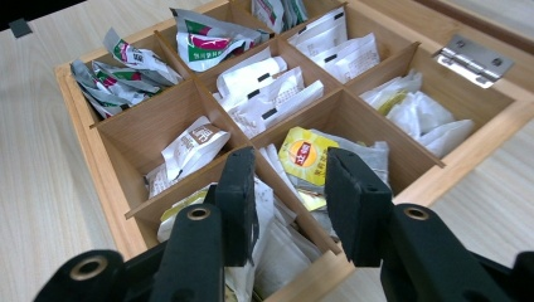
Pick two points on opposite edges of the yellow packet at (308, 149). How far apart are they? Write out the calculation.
Actual span ≈ 2.6 cm
Edge pixels: (298, 176), (314, 135)
Apparent span = √((314 - 298)² + (176 - 135)²) = 44 px
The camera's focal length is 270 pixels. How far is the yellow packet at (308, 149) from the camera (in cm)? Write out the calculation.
Depth = focal length · actual span / apparent span = 270 · 2.6 / 44 = 16.0 cm
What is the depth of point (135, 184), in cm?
17.6
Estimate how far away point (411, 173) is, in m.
0.15
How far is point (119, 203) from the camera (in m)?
0.14
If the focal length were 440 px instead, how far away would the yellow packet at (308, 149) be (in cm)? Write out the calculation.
Depth = focal length · actual span / apparent span = 440 · 2.6 / 44 = 26.0 cm
